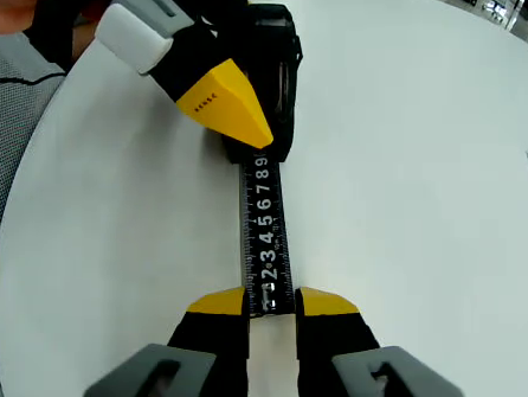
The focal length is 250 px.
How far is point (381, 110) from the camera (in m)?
0.196
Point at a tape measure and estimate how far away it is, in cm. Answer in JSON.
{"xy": [269, 287], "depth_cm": 11.2}
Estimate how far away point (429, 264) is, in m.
0.131
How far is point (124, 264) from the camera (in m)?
0.131
